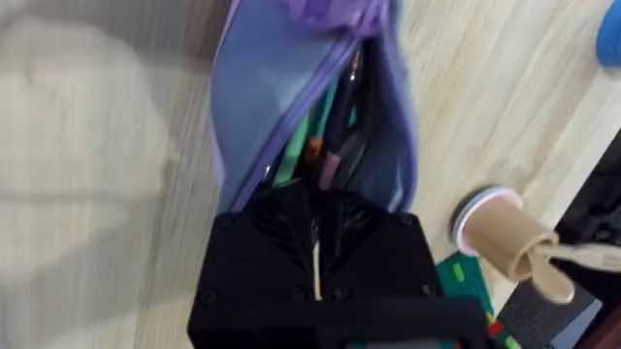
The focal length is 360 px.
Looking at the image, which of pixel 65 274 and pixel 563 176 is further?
pixel 563 176

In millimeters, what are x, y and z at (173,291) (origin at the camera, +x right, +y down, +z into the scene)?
(-116, 100, 290)

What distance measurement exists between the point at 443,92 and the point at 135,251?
0.890ft

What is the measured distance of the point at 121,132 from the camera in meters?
0.22

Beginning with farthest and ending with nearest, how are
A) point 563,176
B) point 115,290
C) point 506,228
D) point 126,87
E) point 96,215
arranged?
1. point 563,176
2. point 506,228
3. point 115,290
4. point 96,215
5. point 126,87

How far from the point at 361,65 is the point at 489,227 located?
232 mm

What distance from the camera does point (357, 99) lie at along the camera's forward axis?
189mm

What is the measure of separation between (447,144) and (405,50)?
0.332 ft

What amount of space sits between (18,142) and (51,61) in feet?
0.18

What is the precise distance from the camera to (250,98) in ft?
0.60

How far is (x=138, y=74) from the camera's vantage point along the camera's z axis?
0.21m

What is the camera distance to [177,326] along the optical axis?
30.9 cm

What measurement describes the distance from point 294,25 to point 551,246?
30.1cm

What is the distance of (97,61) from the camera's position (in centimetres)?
20.3

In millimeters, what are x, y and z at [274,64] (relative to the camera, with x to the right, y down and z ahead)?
(-21, -53, 179)

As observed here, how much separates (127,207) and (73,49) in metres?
0.11

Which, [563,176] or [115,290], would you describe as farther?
[563,176]

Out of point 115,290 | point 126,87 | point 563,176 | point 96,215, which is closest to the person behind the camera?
point 126,87

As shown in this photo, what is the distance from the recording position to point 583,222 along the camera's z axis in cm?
109.9

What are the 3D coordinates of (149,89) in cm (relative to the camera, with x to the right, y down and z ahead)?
(-10.2, -4.9, 21.8)

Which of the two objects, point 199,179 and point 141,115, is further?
point 199,179

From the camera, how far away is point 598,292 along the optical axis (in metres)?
1.05

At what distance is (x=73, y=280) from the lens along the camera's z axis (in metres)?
0.26
